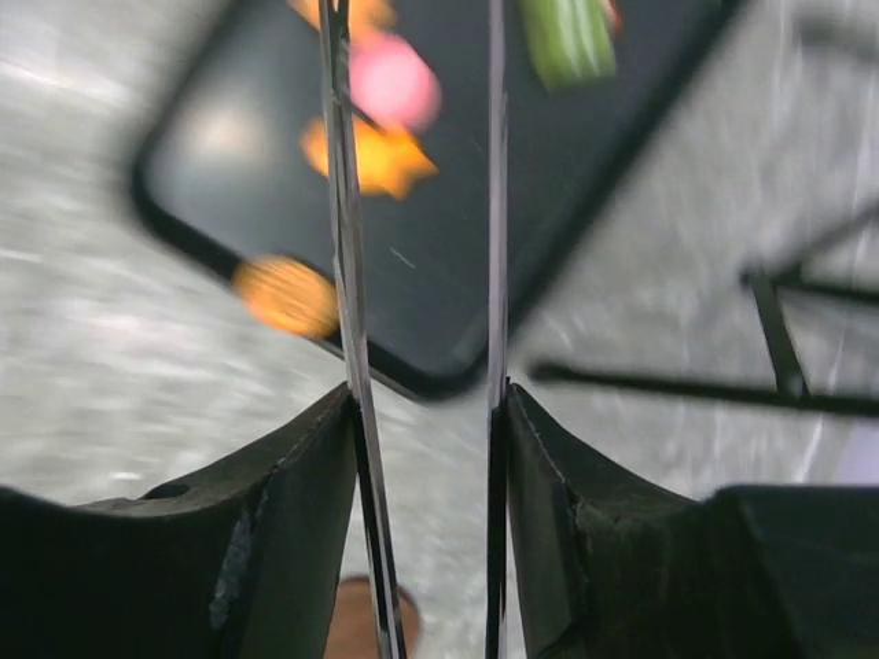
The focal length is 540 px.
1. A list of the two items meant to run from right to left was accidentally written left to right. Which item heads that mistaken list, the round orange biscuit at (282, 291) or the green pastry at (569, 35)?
the round orange biscuit
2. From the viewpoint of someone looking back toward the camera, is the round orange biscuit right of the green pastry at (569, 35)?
yes
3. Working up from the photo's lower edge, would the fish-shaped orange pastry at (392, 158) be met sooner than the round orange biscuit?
no
